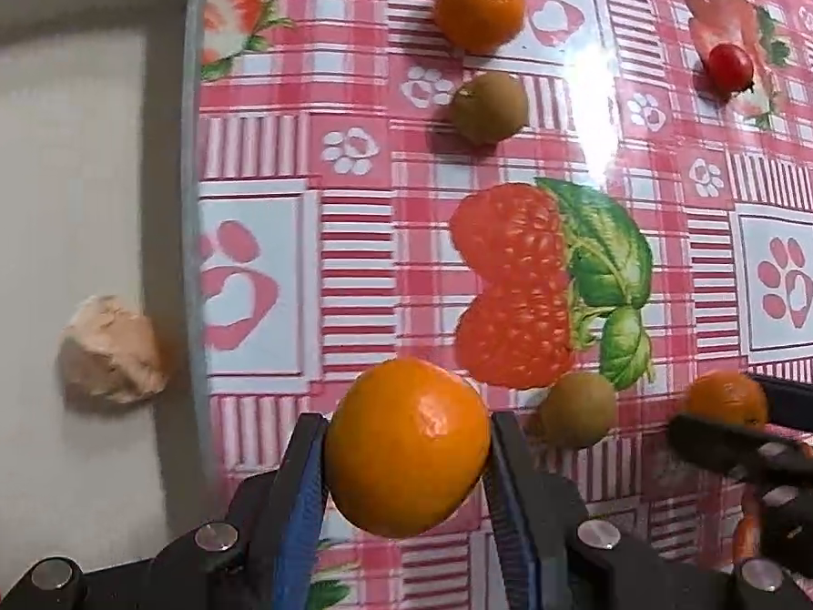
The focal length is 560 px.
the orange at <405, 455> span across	3.0 cm
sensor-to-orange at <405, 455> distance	9.9 cm
